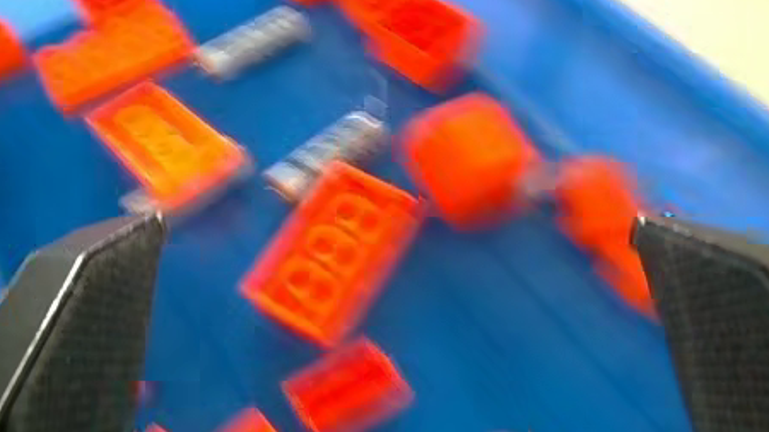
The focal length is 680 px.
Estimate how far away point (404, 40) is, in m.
0.249
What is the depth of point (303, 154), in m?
0.238
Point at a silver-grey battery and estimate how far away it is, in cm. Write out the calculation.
Position in the image: (277, 28)
Edges: (202, 67), (304, 17)
Size in pixels = sqrt((304 - 202)^2 + (67 - 17)^2) = 114 px
True size ≈ 4.8 cm
Distance from the camera = focal length * true size / size in pixels = 680 * 4.8 / 114 = 28.6 cm
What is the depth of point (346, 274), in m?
0.201
